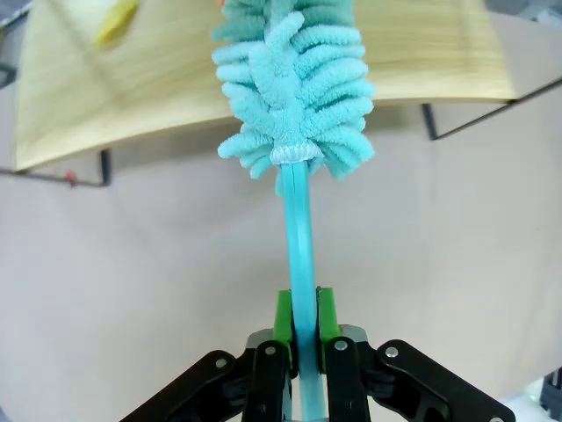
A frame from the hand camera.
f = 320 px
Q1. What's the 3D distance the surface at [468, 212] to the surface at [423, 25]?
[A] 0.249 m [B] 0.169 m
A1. [A] 0.249 m

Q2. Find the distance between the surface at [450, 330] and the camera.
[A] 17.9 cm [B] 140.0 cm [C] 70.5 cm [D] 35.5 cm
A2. [D] 35.5 cm

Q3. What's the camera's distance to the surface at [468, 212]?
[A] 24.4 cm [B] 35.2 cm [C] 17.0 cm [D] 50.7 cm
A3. [B] 35.2 cm

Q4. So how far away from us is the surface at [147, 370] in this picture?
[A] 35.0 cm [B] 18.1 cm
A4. [A] 35.0 cm

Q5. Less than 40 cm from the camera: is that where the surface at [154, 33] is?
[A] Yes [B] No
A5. [A] Yes

